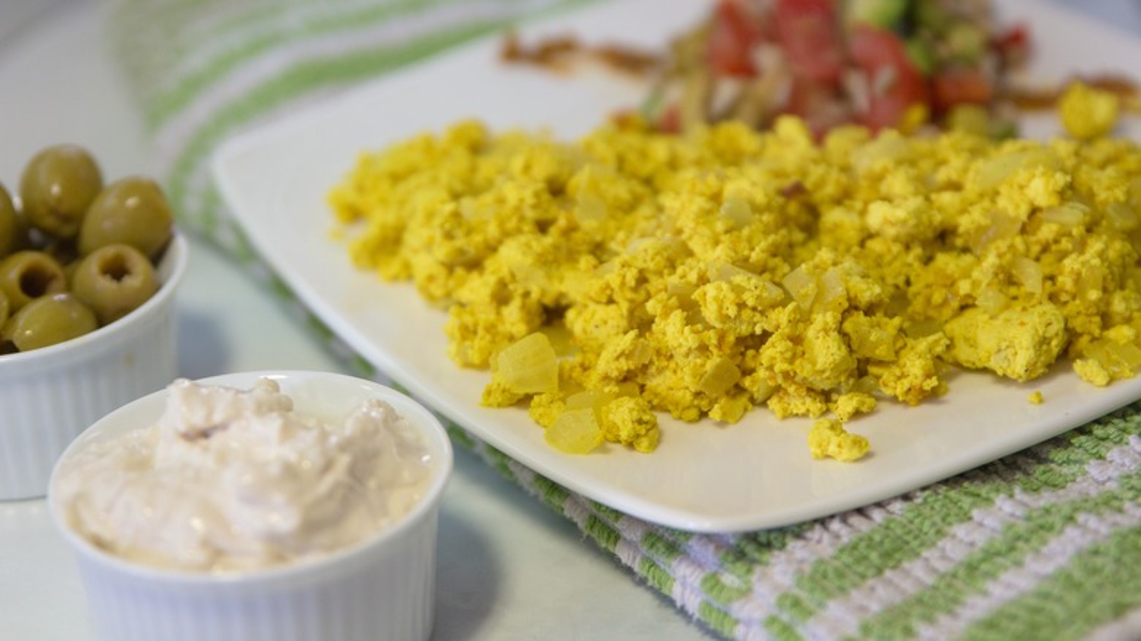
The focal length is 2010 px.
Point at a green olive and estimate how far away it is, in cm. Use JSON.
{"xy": [127, 217], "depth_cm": 40.8}
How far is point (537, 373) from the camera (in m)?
0.382
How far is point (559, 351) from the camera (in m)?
0.397
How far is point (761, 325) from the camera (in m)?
0.375
